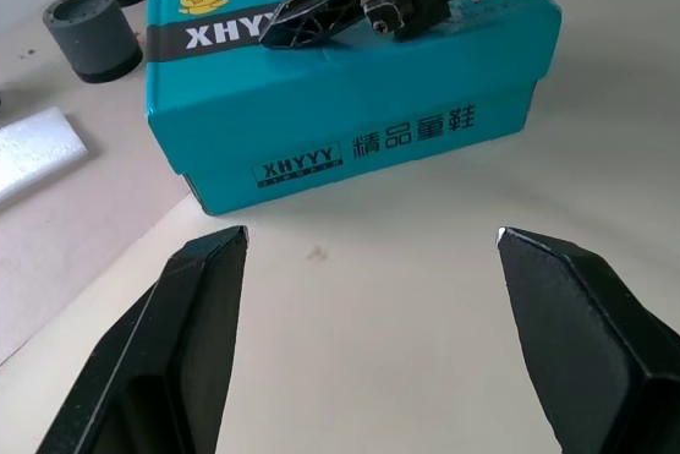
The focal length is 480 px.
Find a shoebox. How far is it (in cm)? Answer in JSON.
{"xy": [258, 124], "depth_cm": 26.7}
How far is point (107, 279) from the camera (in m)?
0.294
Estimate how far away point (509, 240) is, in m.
0.100
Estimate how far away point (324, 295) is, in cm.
26.9
